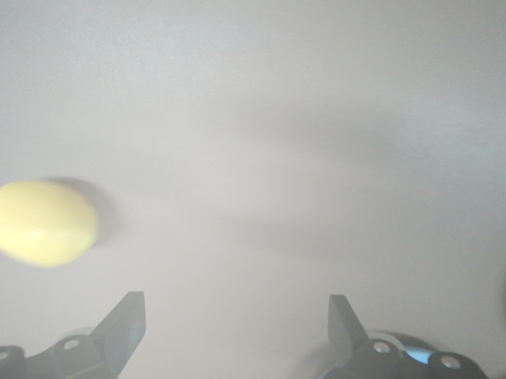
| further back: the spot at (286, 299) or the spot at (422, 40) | the spot at (286, 299) |
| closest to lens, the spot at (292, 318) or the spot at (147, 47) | the spot at (147, 47) |
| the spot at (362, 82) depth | 24.6 centimetres |
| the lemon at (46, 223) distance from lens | 22.6 centimetres |
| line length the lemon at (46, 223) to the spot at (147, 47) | 15.0 centimetres |
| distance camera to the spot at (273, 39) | 23.8 centimetres |
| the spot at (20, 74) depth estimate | 24.6 centimetres |
